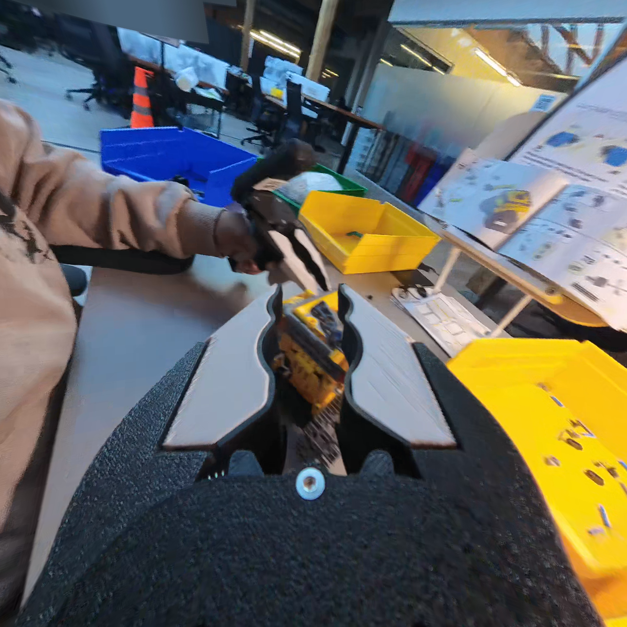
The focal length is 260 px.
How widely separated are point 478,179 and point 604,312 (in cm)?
28.4

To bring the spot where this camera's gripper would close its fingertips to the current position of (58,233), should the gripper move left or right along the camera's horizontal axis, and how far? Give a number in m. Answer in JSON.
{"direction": "left", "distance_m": 0.325}

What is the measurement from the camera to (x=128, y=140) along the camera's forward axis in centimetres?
53.9

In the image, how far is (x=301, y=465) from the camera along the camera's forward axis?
0.825 feet

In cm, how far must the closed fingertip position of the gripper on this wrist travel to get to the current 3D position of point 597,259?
39.9

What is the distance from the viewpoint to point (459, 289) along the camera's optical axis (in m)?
2.526

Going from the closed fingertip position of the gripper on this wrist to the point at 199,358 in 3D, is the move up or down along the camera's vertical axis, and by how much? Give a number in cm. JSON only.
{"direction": "down", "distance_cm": 2.9}

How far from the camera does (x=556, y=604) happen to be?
0.127ft

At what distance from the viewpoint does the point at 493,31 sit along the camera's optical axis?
367.0 cm

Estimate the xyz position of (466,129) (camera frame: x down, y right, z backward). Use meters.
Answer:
(-2.694, 2.239, -3.859)

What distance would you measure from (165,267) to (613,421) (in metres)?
0.709

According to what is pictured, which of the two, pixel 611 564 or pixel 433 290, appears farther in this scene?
pixel 433 290

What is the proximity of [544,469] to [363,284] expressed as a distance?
1.286 feet

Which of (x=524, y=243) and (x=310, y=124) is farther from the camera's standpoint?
(x=310, y=124)

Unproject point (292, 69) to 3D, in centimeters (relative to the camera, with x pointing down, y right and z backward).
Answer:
(-402.4, -35.3, -434.2)

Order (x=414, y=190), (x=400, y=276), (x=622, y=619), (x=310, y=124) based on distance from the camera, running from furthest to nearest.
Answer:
(x=414, y=190) > (x=310, y=124) > (x=400, y=276) > (x=622, y=619)

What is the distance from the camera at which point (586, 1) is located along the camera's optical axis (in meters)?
2.716

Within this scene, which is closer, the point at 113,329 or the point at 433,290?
the point at 113,329

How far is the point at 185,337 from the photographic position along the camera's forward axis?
32.1 centimetres

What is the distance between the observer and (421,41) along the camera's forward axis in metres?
4.487

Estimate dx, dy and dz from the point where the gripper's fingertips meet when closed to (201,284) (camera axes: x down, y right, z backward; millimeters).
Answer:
(-30, -171, -251)

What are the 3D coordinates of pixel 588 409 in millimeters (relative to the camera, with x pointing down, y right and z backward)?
(153, 440, -421)

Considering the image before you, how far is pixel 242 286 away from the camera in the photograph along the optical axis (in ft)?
1.417

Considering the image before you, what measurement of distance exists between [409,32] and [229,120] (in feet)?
11.513

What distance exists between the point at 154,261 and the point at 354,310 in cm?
37.6

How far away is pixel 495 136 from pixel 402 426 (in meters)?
0.608

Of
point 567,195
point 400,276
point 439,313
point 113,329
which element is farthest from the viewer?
point 400,276
